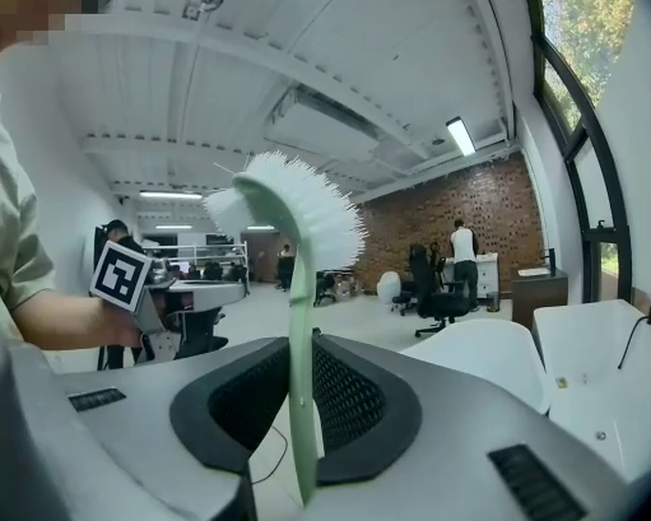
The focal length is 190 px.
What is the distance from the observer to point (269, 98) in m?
1.97

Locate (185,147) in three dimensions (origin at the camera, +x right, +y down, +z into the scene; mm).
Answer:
(-2463, -1977, 2495)

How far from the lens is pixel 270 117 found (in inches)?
90.89

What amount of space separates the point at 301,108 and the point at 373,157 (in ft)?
6.22

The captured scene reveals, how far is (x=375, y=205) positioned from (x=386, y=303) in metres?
2.79

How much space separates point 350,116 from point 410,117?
3.684 feet

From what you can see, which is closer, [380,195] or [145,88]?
[145,88]

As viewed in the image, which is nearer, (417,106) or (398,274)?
(417,106)

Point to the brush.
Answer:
(294, 215)

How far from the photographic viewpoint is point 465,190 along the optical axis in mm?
3738

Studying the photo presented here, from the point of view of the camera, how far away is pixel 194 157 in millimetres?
2726

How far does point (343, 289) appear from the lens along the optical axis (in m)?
5.58

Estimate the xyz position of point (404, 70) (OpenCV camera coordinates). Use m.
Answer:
(1.088, -2.285, 1.668)

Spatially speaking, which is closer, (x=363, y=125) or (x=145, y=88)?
(x=145, y=88)

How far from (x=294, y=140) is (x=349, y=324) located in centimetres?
325.2

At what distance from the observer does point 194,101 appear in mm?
1670

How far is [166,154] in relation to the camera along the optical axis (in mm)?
2384

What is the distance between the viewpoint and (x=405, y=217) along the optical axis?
191.76 inches
